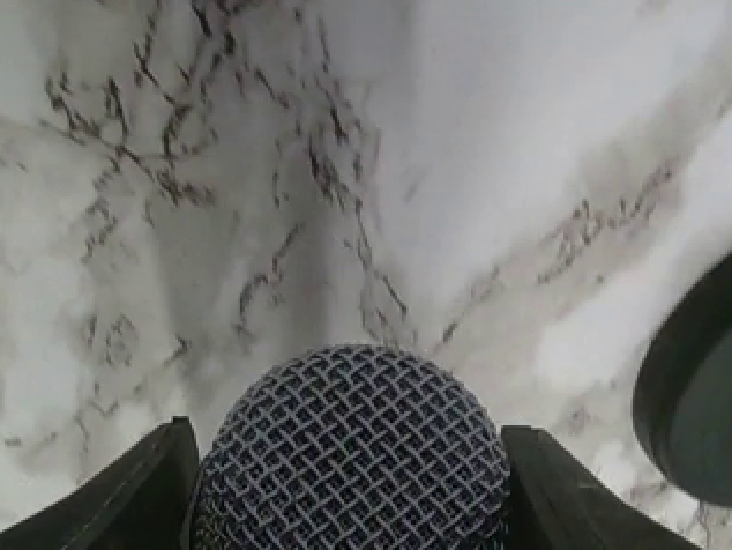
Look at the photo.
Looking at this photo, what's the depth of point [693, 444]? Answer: 24.6 centimeters
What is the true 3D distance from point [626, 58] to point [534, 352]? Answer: 7.8 centimeters
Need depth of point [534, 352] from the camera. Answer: 23.1 centimeters
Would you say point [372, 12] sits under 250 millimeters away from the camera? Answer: yes
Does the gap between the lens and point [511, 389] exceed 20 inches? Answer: no
